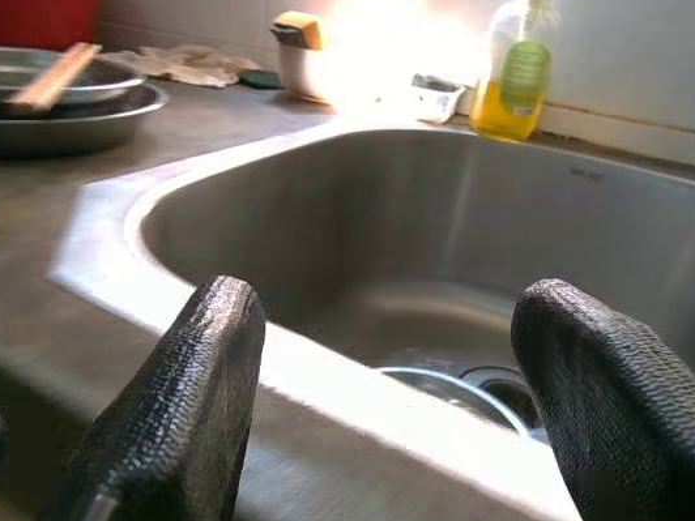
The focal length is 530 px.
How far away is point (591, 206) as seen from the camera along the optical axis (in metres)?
0.52

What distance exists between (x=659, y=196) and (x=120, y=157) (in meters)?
0.46

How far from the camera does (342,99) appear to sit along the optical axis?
0.57 metres

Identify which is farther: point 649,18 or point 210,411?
point 649,18

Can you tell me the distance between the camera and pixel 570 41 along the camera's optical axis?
0.54 meters

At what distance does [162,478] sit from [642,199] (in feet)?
1.77

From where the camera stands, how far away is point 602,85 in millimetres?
536

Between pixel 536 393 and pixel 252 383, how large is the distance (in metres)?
0.05

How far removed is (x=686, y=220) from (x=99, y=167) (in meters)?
0.48

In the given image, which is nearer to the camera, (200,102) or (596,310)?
(596,310)

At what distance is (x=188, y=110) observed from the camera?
476 millimetres

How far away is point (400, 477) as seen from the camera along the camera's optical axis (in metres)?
0.13

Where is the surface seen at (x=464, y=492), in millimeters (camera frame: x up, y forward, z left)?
(-56, 127, -28)

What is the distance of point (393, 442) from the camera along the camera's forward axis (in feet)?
0.46

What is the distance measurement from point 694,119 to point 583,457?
1.813 feet

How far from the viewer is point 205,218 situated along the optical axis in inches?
12.44

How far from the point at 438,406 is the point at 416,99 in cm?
44.8

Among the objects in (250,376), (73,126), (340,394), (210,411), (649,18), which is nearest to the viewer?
(210,411)

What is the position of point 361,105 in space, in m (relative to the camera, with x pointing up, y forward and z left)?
(0.171, 0.579, -0.015)

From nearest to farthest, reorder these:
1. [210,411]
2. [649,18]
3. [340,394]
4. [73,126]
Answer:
1. [210,411]
2. [340,394]
3. [73,126]
4. [649,18]

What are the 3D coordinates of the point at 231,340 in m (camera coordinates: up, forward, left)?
(-0.012, 0.077, 0.017)

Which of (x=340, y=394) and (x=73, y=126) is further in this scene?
(x=73, y=126)

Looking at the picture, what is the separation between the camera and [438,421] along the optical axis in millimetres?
149
